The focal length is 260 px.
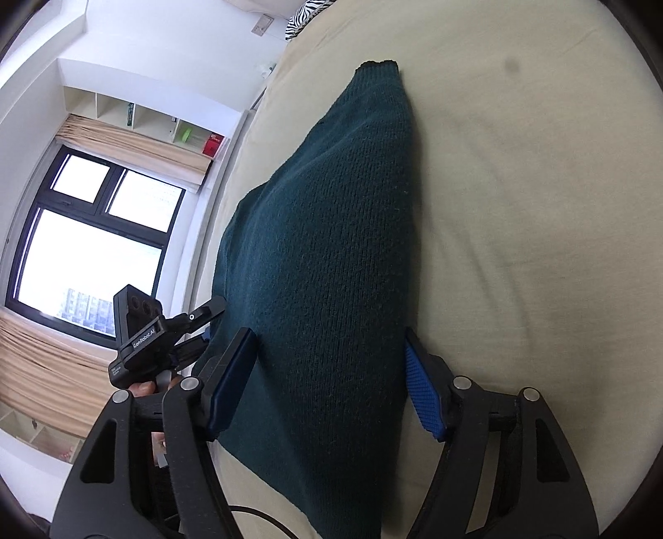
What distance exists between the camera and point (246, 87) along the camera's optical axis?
1607mm

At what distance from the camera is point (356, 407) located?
9.7 cm

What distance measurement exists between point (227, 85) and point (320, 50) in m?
1.677

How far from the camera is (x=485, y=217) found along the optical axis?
0.093 m

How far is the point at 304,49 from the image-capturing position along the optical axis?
514 millimetres

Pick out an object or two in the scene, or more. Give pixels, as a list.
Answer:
- window (83,248)

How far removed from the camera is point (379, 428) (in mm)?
94

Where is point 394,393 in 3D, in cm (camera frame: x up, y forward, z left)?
(-5.4, 9.8, -2.9)

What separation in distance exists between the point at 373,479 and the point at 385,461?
1.2cm

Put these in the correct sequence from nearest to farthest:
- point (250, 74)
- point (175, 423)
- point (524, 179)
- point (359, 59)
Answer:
point (175, 423)
point (524, 179)
point (359, 59)
point (250, 74)

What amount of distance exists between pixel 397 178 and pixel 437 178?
0.022 m

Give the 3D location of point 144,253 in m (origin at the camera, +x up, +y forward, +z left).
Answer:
(0.126, 1.895, 1.652)

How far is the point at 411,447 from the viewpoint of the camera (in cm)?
8.9

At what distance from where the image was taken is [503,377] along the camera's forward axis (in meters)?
0.072

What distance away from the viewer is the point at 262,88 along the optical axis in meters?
1.477

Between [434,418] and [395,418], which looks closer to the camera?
[434,418]

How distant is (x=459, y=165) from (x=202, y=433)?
0.153 meters

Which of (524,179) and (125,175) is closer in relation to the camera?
(524,179)
